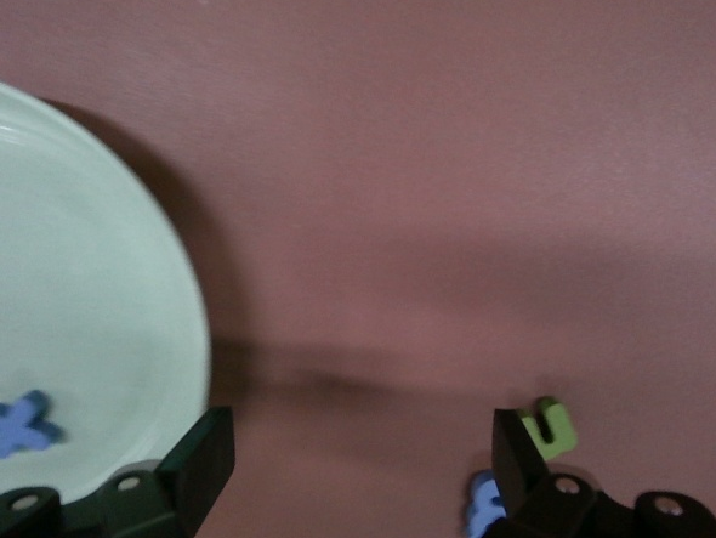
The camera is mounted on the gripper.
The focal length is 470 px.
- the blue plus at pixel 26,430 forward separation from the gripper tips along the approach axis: 0.03 metres.
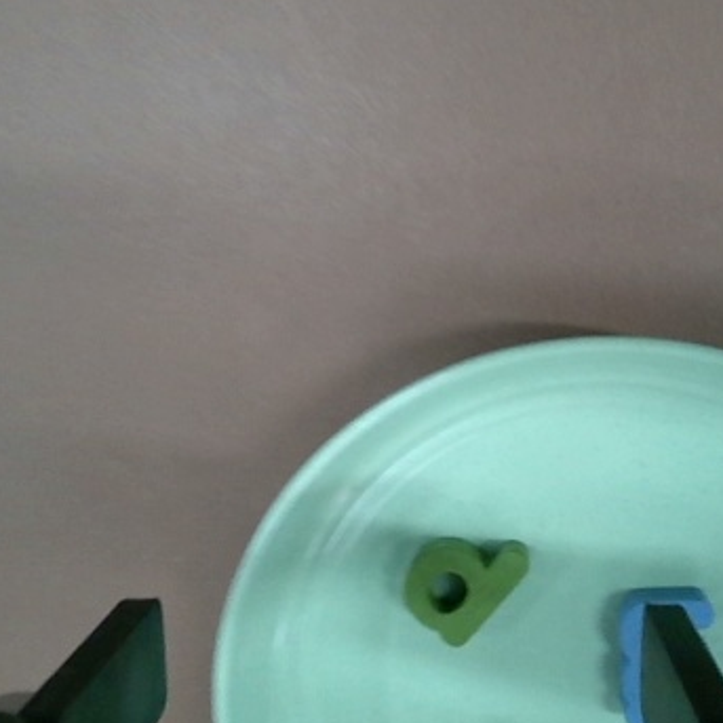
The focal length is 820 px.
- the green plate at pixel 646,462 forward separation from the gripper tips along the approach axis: 0.05 metres.
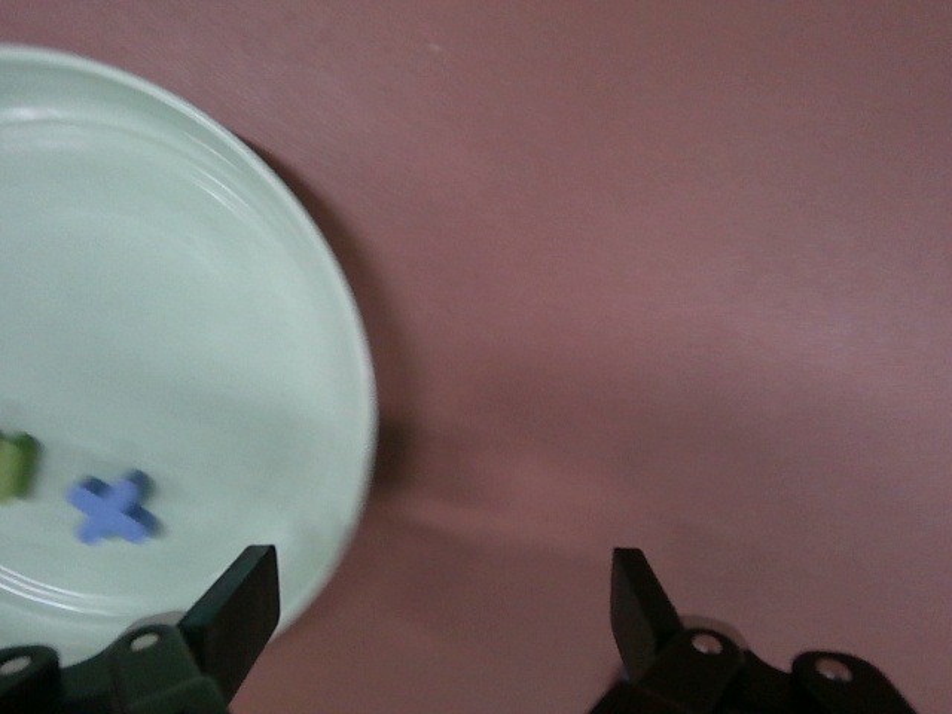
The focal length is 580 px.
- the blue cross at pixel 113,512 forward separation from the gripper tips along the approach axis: 0.03 metres.
